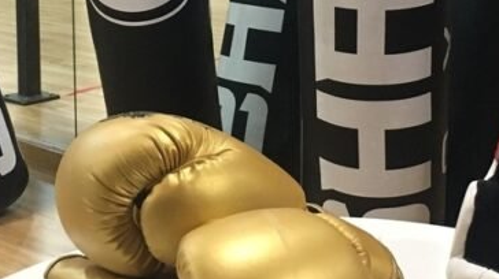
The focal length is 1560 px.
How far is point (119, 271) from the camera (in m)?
1.367
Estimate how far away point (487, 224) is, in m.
1.416
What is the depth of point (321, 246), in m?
1.235
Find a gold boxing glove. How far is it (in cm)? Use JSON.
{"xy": [158, 189], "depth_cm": 129.4}
